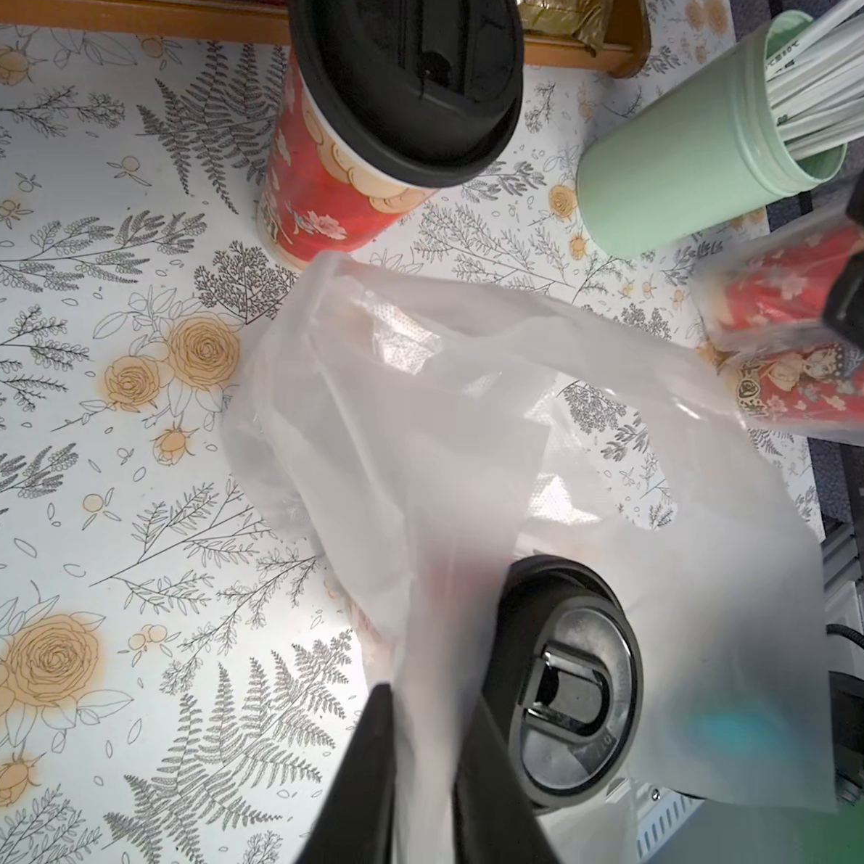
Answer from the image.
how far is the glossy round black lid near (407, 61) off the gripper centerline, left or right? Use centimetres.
0.3 centimetres left

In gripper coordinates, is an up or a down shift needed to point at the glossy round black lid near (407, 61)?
up

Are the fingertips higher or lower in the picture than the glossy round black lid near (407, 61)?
lower

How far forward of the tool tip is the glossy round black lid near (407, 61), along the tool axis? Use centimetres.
12.1 centimetres

